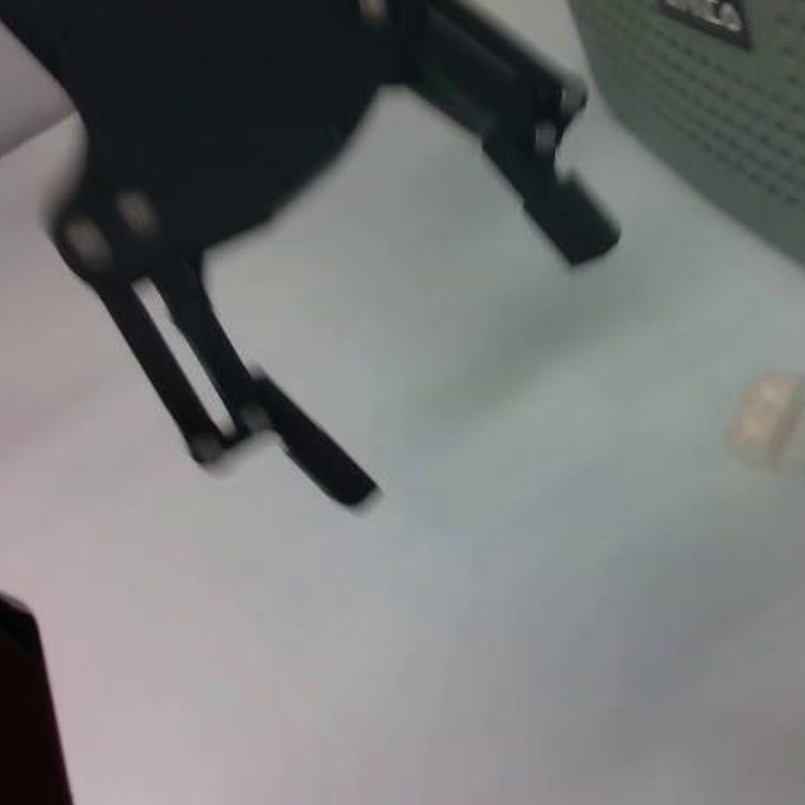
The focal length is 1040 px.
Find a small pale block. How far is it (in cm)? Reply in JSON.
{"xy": [757, 438], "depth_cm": 34.3}
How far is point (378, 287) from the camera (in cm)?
47.9
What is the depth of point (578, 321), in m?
0.421
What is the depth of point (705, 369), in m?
0.382
